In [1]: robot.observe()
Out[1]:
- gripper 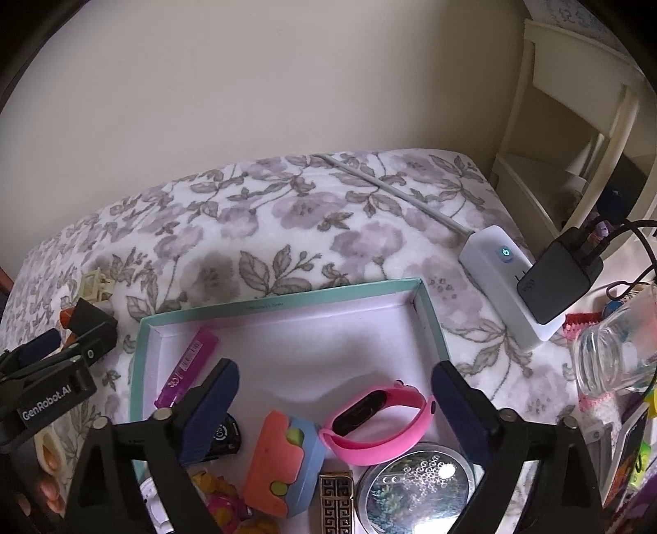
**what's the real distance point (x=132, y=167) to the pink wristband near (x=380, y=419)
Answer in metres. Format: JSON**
{"answer_m": 0.515}

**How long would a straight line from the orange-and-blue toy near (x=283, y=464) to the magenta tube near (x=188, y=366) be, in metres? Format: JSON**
{"answer_m": 0.102}

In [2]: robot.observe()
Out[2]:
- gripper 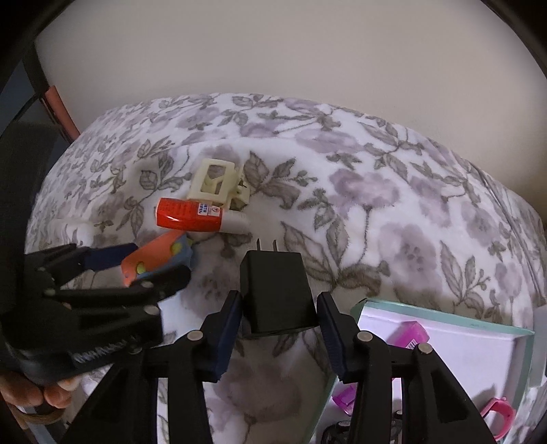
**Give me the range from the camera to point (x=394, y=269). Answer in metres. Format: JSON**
{"answer_m": 0.147}

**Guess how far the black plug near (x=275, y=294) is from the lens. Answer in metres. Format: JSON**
{"answer_m": 0.107}

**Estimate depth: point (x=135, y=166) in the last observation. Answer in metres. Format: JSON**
{"answer_m": 0.238}

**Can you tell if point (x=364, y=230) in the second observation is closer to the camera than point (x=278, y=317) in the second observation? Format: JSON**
{"answer": false}

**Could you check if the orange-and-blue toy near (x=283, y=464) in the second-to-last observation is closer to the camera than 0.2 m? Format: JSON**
{"answer": true}

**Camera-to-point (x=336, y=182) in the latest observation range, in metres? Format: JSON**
{"answer_m": 0.187}

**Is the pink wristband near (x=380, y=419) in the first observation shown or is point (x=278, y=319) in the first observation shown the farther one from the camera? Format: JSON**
{"answer": "point (x=278, y=319) in the first observation shown"}

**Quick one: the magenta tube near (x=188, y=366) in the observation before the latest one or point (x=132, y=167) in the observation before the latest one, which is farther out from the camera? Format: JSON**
{"answer": "point (x=132, y=167) in the observation before the latest one"}

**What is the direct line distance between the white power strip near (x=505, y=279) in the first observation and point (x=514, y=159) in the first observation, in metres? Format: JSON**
{"answer_m": 0.316}

